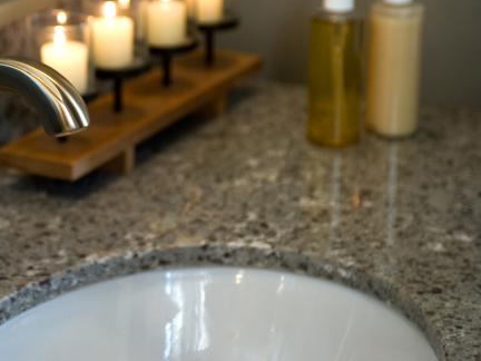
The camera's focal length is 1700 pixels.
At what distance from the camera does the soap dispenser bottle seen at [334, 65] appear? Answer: About 1.60 metres
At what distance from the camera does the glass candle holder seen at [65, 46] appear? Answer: About 1.50 metres
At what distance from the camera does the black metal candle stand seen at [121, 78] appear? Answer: About 1.56 metres
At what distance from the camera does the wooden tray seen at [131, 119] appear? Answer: About 1.57 metres
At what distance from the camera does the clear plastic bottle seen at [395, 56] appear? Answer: About 1.61 metres
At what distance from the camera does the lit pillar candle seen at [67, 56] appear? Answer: About 1.50 metres
